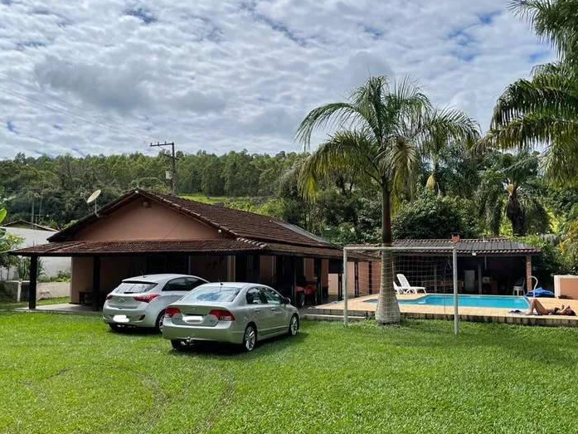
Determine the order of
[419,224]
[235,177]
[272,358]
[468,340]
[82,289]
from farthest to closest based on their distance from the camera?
[235,177], [419,224], [82,289], [468,340], [272,358]

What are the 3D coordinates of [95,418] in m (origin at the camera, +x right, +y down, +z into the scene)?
(-2.30, 2.40, 5.59)

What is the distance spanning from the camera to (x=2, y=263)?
75.3ft

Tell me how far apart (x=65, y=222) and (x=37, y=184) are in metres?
8.18

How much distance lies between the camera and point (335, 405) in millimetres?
6091

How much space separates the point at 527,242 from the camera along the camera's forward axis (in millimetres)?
26028

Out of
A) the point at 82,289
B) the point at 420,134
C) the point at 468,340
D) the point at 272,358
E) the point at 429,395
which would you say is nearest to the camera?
the point at 429,395

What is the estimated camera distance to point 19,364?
834 centimetres

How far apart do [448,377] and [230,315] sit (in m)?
4.13

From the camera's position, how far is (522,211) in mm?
32436

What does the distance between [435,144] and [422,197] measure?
68.6 ft

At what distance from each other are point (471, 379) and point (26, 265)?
2358 cm

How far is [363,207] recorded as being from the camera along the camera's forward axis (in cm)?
3689

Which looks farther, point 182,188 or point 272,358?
point 182,188

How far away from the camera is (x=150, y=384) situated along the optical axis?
23.7 feet

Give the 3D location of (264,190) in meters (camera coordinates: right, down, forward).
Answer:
(-2.90, -3.08, 55.67)

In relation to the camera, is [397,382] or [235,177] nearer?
[397,382]

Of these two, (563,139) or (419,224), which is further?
(419,224)

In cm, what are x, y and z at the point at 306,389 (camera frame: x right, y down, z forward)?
(25, 247, 679)

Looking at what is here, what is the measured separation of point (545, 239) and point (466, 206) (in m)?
6.53

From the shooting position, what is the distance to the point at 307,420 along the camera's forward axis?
5.53m

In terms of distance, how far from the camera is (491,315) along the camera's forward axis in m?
13.7

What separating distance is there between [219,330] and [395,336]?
468 cm
